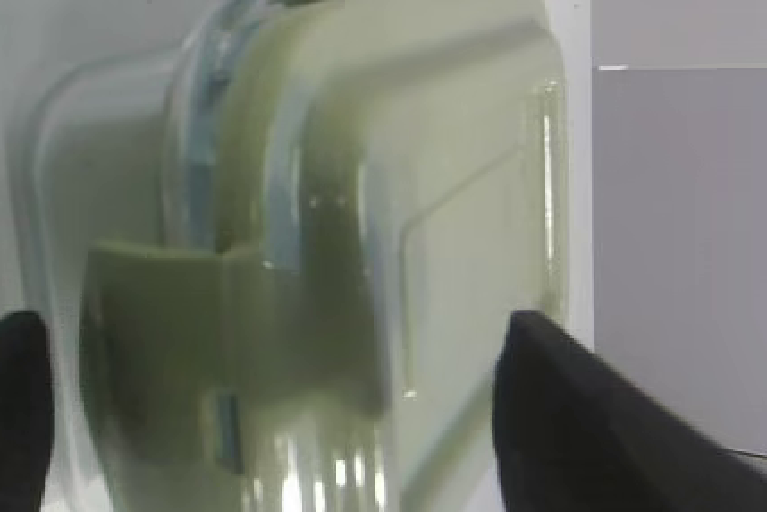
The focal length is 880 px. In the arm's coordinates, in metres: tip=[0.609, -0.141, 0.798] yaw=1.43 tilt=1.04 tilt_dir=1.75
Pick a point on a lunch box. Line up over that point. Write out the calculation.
Lunch box: at (367, 262)
Spot straight below the gripper: (279, 402)
Error right in the image ~ 0.005 m
Error up in the image ~ 0.020 m
Image right, in the arm's axes = (cos(yaw), sin(yaw)) = (cos(1.43), sin(1.43)) = (0.140, 0.990)
Image up, in the arm's axes = (-sin(yaw), cos(yaw)) = (-0.990, 0.140)
Move = error right * image right + error up * image up = 0.005 * (0.140, 0.990) + 0.020 * (-0.990, 0.140) = (-0.019, 0.008) m
New position = tip + move = (0.609, -0.141) + (-0.019, 0.008) = (0.590, -0.133) m
Distance to move = sqrt((-0.019)**2 + 0.008**2) = 0.021 m
Lined up already (within 0.02 m)? 0.021 >= 0.02, so no
